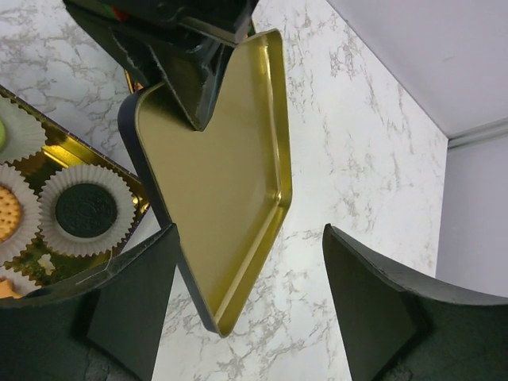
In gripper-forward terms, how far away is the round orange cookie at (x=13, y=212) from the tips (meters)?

Estimated 0.06 m.

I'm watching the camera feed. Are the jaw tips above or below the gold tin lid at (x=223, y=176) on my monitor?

The jaw tips appear below the gold tin lid at (x=223, y=176) in the photo.

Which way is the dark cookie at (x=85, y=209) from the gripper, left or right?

My answer: left.

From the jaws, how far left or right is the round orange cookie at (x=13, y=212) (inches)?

My estimate is 7 in left.

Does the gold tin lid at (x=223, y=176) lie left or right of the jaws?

Left, that's it.

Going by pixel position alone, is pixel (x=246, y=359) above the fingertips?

No.

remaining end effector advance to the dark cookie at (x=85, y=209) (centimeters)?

8 cm forward.

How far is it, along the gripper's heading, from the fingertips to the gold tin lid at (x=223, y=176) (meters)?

0.08 m from the fingertips.

